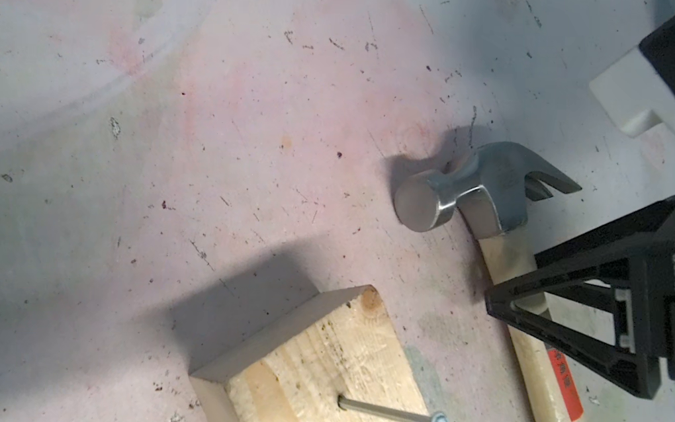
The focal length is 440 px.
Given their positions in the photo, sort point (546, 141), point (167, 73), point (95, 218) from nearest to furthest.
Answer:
point (95, 218), point (167, 73), point (546, 141)

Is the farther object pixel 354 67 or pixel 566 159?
pixel 566 159

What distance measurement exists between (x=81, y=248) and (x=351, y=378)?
0.385 ft

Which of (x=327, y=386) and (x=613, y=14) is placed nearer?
(x=327, y=386)

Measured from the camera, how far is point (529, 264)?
28.9 cm

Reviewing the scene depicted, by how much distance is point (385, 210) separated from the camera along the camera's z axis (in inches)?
10.23

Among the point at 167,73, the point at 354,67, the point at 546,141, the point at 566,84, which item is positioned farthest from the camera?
the point at 566,84

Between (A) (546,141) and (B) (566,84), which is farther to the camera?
(B) (566,84)

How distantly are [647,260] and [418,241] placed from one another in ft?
0.316

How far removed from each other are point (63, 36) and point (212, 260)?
107mm

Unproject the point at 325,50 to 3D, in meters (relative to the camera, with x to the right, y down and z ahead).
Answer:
(-0.010, -0.080, 0.258)

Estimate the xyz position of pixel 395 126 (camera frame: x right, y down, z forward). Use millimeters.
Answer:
(29, -43, 278)

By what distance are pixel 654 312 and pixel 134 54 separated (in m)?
0.243

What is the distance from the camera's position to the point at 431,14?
31.9 cm

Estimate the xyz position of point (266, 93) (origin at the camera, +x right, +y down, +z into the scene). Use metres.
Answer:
(-0.038, -0.054, 0.228)

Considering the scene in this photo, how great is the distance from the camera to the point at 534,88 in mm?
372

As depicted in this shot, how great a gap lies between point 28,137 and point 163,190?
0.056 meters

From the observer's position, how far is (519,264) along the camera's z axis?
28.5cm

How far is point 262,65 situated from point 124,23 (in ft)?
0.223

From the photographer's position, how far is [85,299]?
15.4 cm

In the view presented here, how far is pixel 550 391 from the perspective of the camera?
277 mm

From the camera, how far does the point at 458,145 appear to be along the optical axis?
308 millimetres

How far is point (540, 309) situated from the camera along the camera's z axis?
0.275 metres
